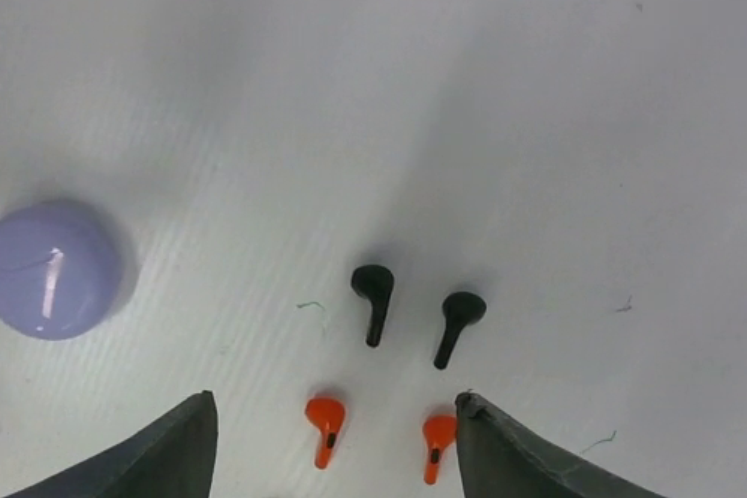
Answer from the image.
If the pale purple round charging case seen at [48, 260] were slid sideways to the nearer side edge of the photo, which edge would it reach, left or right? left
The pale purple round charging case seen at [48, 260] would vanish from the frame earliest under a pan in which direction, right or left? right
